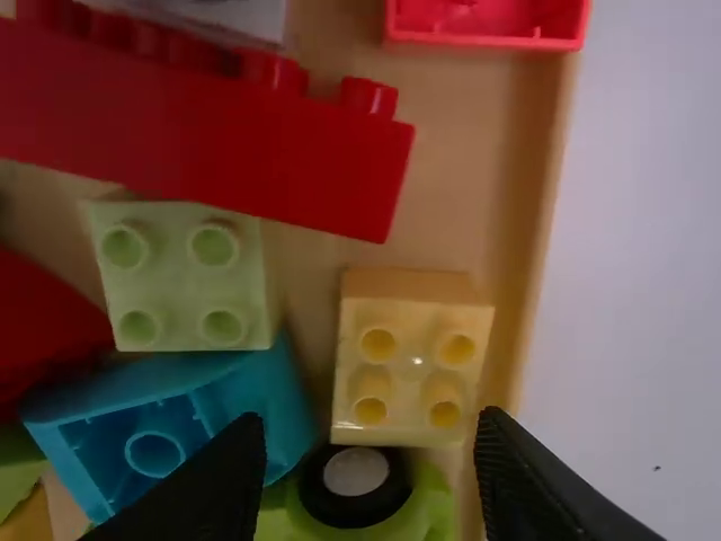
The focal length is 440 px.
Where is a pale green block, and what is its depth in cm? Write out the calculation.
Location: (180, 273)
Opposite edges: (100, 275), (266, 275)
Size in pixels = 266 − 100 = 166 px
True size ≈ 3.2 cm
Depth = focal length × true size / size in pixels = 440 × 3.2 / 166 = 8.5 cm
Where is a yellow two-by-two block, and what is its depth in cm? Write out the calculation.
Location: (412, 358)
Opposite edges: (407, 446), (419, 270)
Size in pixels = √((419 − 407)² + (446 − 270)²) = 176 px
True size ≈ 4.1 cm
Depth = focal length × true size / size in pixels = 440 × 4.1 / 176 = 10.2 cm
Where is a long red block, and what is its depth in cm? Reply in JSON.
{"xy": [225, 125], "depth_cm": 6.5}
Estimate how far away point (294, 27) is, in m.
0.086
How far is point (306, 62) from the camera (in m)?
0.091
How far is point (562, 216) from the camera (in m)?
0.107
